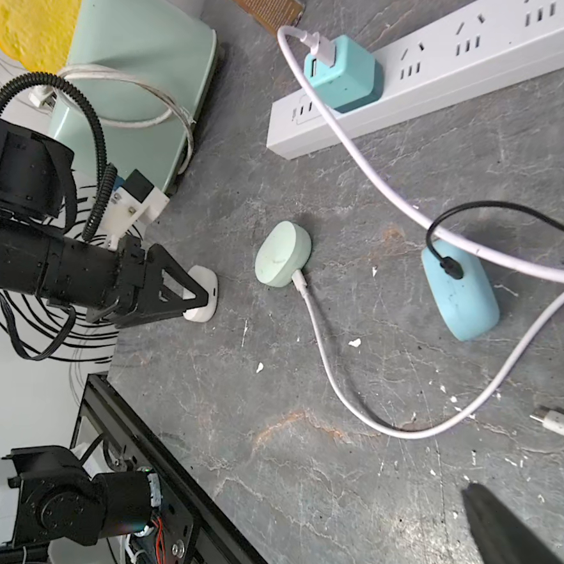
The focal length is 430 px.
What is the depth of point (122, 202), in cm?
40.0
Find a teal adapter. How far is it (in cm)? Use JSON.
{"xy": [348, 85], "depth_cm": 33.1}
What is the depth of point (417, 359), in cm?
30.5
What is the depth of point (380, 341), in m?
0.329
